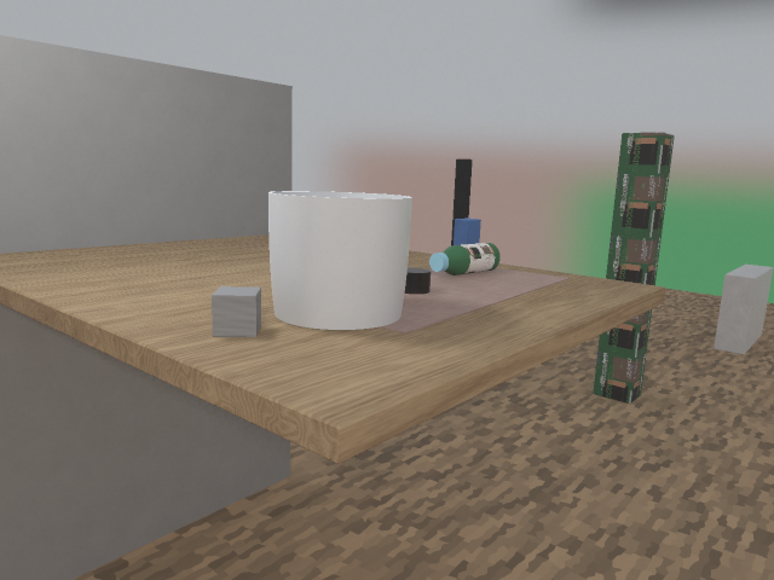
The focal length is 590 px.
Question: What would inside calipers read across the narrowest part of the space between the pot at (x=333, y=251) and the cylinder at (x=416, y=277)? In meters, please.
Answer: 0.08

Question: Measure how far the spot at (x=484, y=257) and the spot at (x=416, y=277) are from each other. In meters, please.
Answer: 0.22

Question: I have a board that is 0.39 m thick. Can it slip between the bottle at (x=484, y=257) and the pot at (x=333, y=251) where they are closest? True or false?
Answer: false

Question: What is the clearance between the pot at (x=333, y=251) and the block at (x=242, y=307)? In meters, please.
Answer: 0.02

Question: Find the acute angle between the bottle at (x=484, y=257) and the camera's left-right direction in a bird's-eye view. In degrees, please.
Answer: 43

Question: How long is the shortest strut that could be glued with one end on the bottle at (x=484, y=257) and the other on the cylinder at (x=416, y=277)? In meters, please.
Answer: 0.09

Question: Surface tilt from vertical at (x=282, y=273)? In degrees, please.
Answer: 4

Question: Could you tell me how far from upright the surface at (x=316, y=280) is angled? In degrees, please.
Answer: 4

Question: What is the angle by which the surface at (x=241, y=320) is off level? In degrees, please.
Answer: 90

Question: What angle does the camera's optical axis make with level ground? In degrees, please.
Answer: 11

